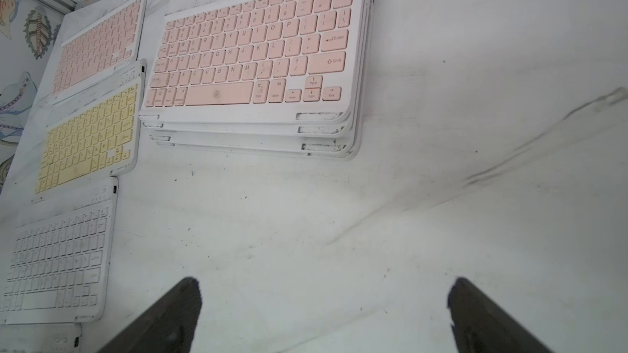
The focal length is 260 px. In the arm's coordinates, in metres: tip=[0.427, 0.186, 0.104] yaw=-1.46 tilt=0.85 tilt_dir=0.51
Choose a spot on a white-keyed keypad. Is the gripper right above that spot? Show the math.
White-keyed keypad: pixel (56, 254)
Going straight down, the gripper lands at: (378, 269)
Error right in the picture ≈ -0.425 m
Error up in the picture ≈ -0.007 m, after correcting for the viewing angle (in raw pixels, the point is above the landing spot)
Picture right, in the arm's axes = (cos(yaw), sin(yaw)) = (cos(-1.46), sin(-1.46)) = (0.111, -0.994)
Picture up, in the arm's axes = (-sin(yaw), cos(yaw)) = (0.994, 0.111)
Move = error right · picture right + error up · picture up = -0.425 · (0.111, -0.994) + (-0.007) · (0.994, 0.111) = (-0.054, 0.422) m
Goal = tip + move = (0.427, 0.186) + (-0.054, 0.422) = (0.373, 0.608) m
Distance to move = √((-0.054)² + 0.422²) = 0.425 m
Lined up (within 0.02 m)? 0.425 ≥ 0.02, so no
